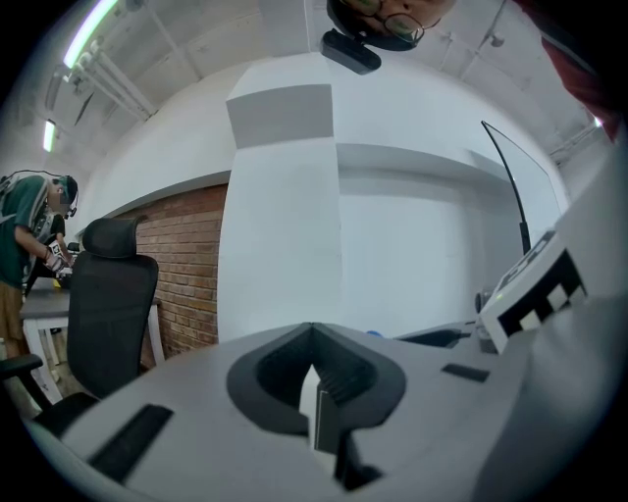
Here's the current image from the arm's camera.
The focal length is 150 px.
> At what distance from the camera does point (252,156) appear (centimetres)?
About 49.4 cm.
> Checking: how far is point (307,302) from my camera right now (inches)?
Point (307,302) sits about 15.8 in away.
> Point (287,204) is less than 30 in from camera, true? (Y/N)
Y
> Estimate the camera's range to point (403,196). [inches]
About 24.0 in from the camera.
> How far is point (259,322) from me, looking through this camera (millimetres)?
403 mm or so.
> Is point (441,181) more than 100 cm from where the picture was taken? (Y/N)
N
